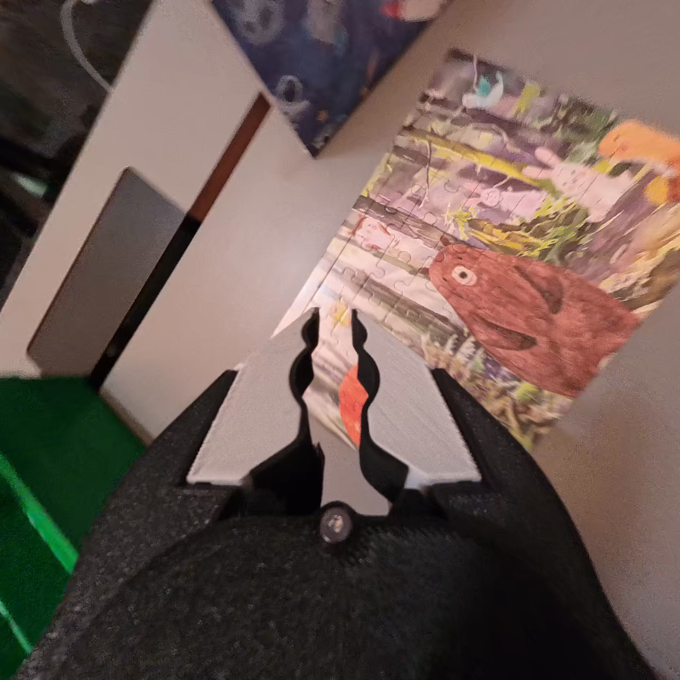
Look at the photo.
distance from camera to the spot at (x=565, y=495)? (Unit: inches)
approximately 7.9 in

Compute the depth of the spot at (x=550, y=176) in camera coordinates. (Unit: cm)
approximately 20.0 cm

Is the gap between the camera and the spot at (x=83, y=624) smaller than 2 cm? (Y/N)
N

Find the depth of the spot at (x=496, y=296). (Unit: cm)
approximately 21.1 cm

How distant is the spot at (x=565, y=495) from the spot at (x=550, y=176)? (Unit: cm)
approximately 22.5 cm

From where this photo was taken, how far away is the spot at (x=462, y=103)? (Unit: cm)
approximately 21.4 cm

